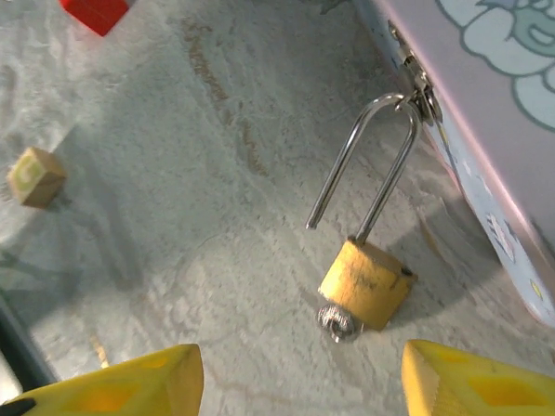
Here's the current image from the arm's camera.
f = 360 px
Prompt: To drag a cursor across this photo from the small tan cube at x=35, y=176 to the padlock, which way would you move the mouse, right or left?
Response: Right

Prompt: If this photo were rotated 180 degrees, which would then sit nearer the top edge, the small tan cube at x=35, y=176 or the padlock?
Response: The padlock

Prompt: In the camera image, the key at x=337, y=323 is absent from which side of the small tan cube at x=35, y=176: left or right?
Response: Left

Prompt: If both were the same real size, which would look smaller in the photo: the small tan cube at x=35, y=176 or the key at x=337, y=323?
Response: The small tan cube

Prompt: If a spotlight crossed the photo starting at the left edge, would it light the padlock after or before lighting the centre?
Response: After

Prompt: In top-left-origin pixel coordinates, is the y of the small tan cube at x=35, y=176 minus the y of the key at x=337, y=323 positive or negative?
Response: Negative

